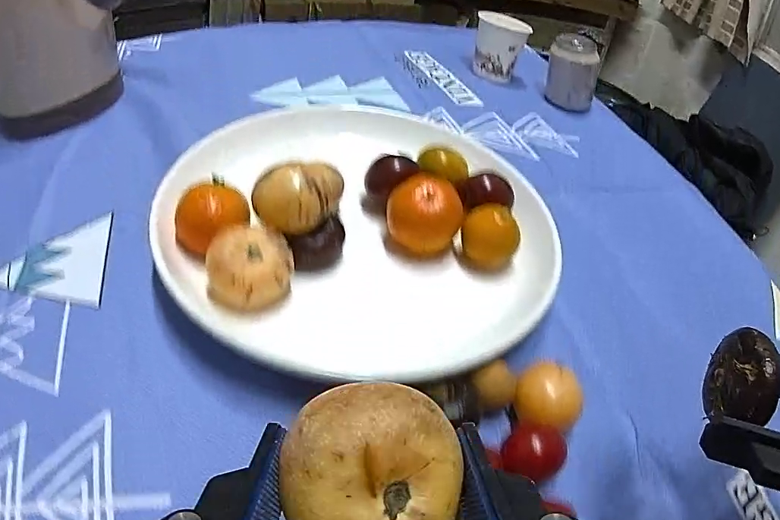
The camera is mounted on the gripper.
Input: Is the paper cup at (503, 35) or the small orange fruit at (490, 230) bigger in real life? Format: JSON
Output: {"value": "paper cup"}
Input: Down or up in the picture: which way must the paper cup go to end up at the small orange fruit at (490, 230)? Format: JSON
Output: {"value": "down"}
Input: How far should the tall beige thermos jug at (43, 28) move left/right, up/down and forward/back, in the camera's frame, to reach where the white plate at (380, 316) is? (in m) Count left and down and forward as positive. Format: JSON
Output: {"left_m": -0.316, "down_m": 0.273, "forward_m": -0.036}
